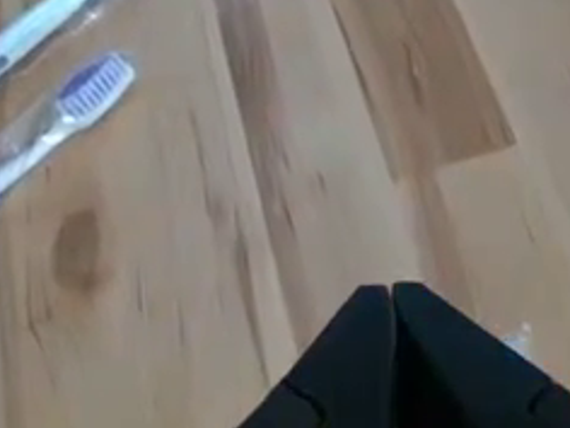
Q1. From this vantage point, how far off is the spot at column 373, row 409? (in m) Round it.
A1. 0.07 m

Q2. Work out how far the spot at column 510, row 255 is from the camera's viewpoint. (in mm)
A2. 241 mm

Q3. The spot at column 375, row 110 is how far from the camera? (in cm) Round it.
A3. 27 cm

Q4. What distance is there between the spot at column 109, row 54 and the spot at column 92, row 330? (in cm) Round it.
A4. 11 cm

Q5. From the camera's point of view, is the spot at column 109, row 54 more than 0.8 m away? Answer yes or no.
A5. no

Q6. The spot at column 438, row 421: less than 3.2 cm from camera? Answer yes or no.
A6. no

